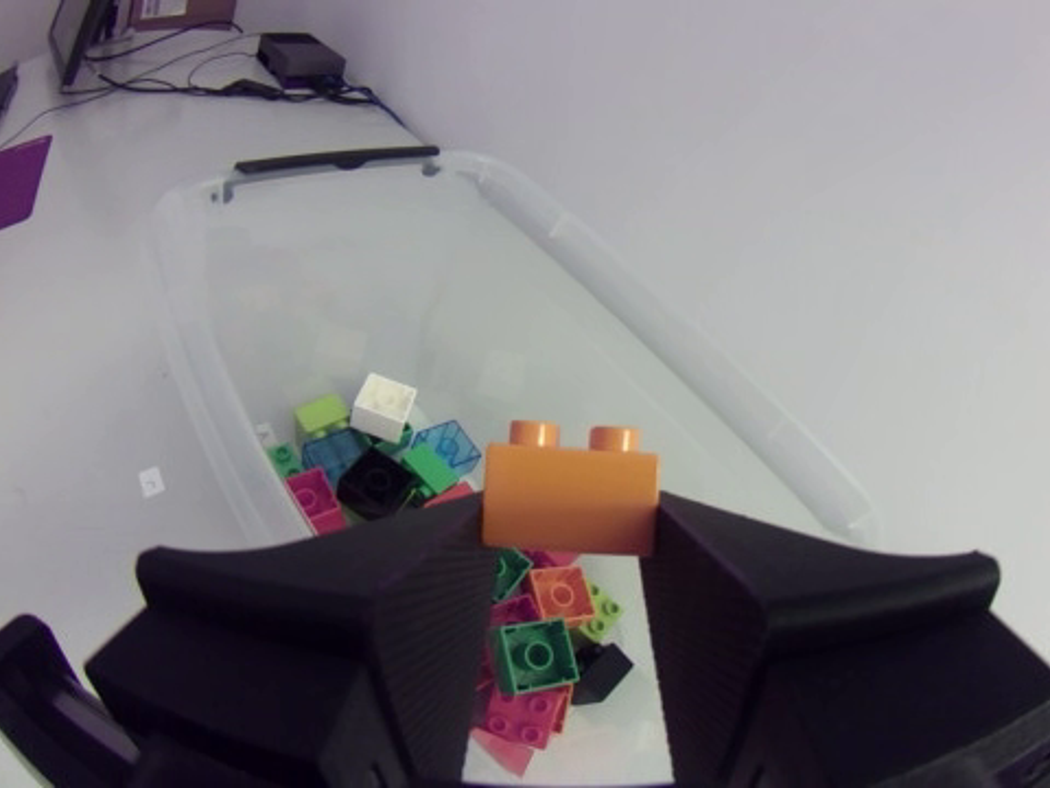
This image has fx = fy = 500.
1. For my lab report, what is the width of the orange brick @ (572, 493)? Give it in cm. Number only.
1.8
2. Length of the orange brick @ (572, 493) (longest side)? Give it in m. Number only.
0.030
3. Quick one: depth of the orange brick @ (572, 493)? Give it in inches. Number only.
3.2
